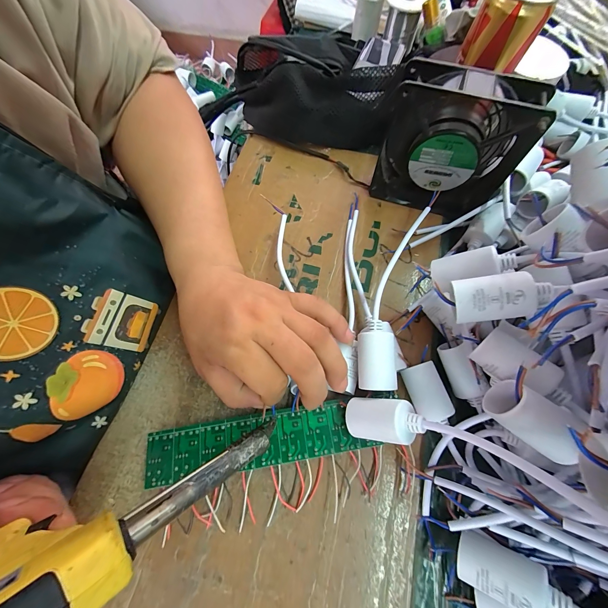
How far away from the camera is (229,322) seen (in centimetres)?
18.0

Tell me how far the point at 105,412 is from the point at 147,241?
149 mm

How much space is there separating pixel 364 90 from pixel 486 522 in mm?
410

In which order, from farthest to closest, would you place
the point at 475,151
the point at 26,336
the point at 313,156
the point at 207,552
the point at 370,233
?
the point at 313,156
the point at 370,233
the point at 475,151
the point at 207,552
the point at 26,336

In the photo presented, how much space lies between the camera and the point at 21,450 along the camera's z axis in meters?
0.185

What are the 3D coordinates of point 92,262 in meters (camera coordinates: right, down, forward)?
(-0.155, -0.031, 0.200)

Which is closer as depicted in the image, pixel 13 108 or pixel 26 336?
pixel 13 108

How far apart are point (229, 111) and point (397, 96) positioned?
1.702 feet

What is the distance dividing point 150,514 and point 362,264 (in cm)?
25.6

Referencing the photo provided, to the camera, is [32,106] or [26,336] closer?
[32,106]

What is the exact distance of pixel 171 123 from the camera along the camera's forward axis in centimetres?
24.3

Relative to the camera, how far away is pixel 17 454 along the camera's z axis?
185mm

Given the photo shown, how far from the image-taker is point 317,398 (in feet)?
0.603

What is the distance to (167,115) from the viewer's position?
0.243 metres

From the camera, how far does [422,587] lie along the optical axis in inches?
7.57

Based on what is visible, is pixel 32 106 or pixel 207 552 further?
pixel 207 552

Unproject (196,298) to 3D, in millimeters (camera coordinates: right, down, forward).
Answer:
(-82, -4, 207)

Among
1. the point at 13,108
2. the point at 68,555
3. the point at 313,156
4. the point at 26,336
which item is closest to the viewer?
the point at 68,555

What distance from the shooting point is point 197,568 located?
194 mm

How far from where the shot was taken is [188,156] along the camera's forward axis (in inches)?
9.67

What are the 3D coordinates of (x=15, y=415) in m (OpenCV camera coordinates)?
(-0.179, 0.069, 0.169)

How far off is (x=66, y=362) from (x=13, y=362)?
2.6 centimetres

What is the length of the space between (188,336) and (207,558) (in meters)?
0.161
